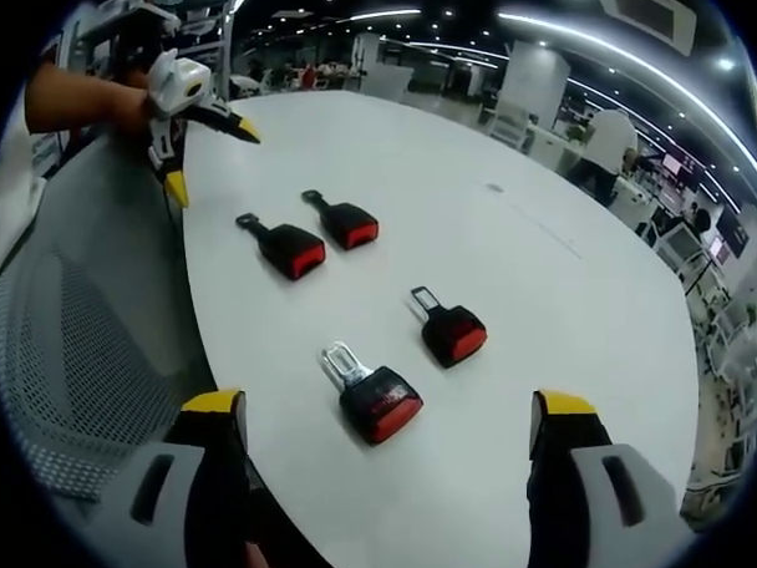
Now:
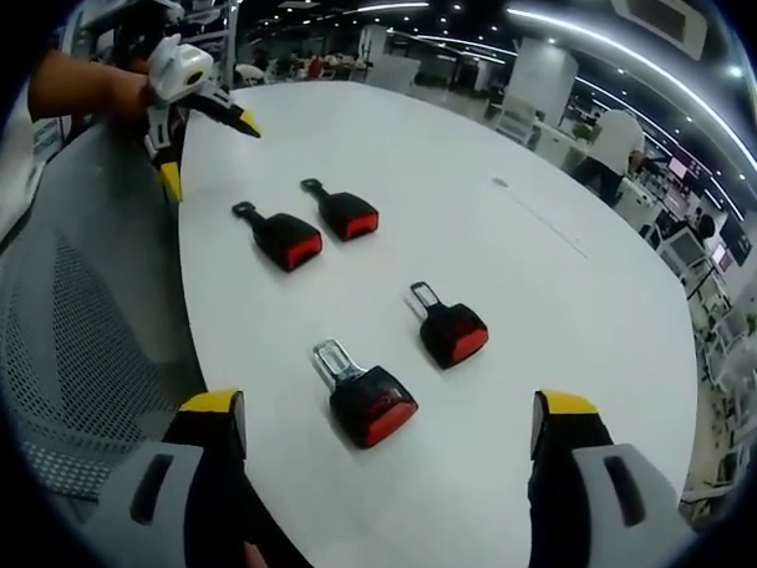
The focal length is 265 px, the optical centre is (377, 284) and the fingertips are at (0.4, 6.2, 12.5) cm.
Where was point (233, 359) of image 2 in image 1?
[243, 365]
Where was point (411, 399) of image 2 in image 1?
[416, 395]
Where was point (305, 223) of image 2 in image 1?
[308, 233]
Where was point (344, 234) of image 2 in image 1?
[346, 243]
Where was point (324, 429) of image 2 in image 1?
[334, 427]
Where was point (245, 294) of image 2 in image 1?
[253, 303]
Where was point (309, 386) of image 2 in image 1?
[318, 388]
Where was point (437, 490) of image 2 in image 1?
[443, 483]
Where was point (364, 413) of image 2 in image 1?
[372, 411]
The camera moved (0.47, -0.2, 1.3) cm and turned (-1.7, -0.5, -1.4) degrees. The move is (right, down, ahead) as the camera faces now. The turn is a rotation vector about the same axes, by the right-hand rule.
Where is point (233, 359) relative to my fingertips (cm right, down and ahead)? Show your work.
Match in image 1: (243, 365)
Lens distortion: too large to triangulate
Estimated depth ≈ 19.6 cm
Right of the camera ≈ -12.4 cm
Down from the camera ≈ 6.4 cm
Offset = (right, down, depth) - fingertips = (-12.4, 6.4, 19.6) - (0.4, 6.2, 12.5) = (-12.8, 0.2, 7.1) cm
Between the fingers? no
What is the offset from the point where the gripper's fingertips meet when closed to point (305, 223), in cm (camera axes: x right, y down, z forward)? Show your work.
Match in image 1: (308, 233)
Lens distortion: small
Without the rotation = (308, 233) rotated by (1.7, 0.5, 1.4) degrees = (311, 223)
Shift in x = 311 - 305 = 6 px, too small to triangulate
Estimated depth ≈ 28.1 cm
Right of the camera ≈ -8.0 cm
Down from the camera ≈ -6.8 cm
Offset = (right, down, depth) - fingertips = (-8.0, -6.8, 28.1) - (0.4, 6.2, 12.5) = (-8.4, -13.0, 15.6) cm
Between the fingers? no
